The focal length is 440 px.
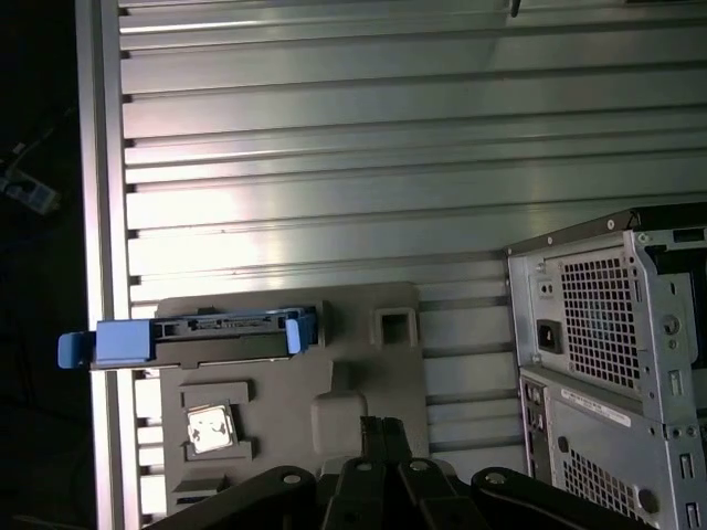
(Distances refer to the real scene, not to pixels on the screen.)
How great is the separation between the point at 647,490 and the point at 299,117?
0.35m

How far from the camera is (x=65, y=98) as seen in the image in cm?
119.1

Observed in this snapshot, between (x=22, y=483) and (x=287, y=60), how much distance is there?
132.3 centimetres

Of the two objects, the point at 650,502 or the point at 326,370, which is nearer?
the point at 650,502

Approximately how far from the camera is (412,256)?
14.80 inches

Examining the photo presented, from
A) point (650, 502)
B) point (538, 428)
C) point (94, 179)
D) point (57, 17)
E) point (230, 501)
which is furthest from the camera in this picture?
point (57, 17)

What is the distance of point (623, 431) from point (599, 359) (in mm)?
52

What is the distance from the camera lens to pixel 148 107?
0.38m

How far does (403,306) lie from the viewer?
14.52 inches

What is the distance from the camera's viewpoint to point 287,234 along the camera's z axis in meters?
0.37

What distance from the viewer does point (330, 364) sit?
0.36 m

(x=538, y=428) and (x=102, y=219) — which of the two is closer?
(x=538, y=428)

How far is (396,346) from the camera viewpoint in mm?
366

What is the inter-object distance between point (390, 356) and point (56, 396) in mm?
1146

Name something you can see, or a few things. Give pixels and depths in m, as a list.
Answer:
- disk [197, 335]: 0.215 m
- grey fixture plate [289, 381]: 0.360 m

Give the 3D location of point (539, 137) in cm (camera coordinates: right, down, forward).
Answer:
(16.5, -11.8, 38.5)

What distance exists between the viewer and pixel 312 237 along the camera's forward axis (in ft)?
1.23

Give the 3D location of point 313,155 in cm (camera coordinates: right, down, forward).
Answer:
(-3.5, -10.0, 37.9)
